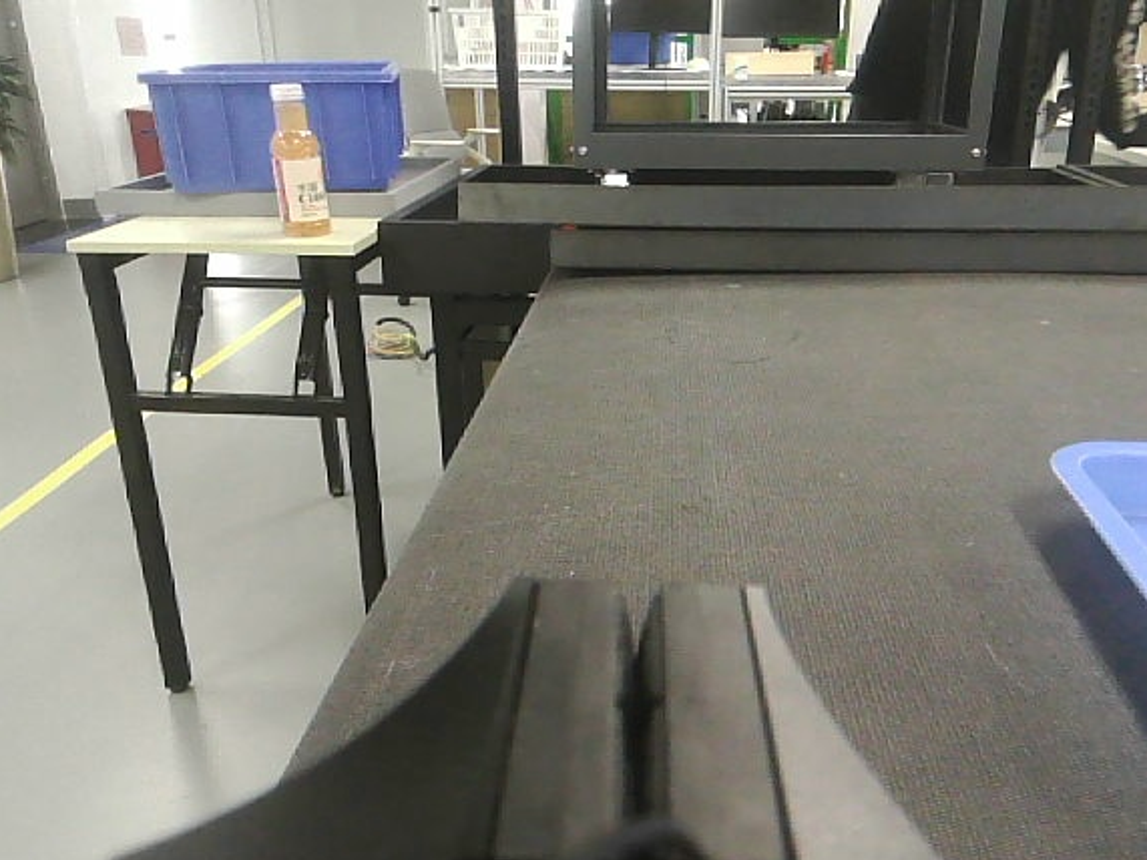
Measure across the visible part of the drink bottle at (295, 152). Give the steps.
True size ~ 16.7 cm
Opposite edges: (286, 87), (307, 236)
Apparent size = sqrt((307 - 286)**2 + (236 - 87)**2) = 150 px
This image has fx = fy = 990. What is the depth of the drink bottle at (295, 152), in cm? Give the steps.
Distance = focal length * true size / apparent size = 990 * 16.7 / 150 = 110.2 cm
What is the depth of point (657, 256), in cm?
94.8
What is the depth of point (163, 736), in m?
1.557
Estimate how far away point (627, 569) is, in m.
0.438
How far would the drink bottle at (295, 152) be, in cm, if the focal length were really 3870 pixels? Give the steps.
Distance = focal length * true size / apparent size = 3870 * 16.7 / 150 = 430.9 cm
